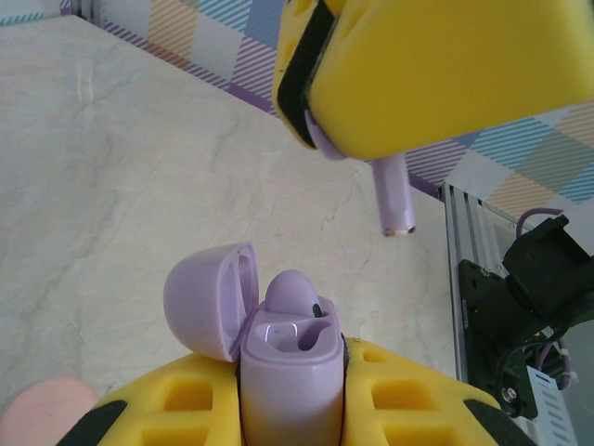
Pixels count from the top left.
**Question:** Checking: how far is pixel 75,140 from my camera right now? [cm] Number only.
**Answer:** 40.5

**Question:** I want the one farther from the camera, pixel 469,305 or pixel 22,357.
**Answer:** pixel 469,305

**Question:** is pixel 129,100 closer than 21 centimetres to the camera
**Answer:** no

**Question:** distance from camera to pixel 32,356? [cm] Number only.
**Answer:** 24.4

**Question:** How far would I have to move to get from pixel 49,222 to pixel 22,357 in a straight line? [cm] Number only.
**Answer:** 12.5

